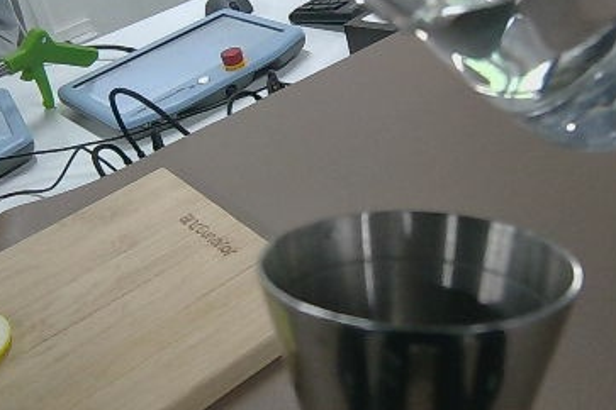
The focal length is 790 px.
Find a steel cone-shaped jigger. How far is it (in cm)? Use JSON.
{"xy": [430, 383], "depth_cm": 10.0}
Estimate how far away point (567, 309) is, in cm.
10.8
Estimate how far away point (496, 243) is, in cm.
13.5
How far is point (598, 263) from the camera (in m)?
0.463
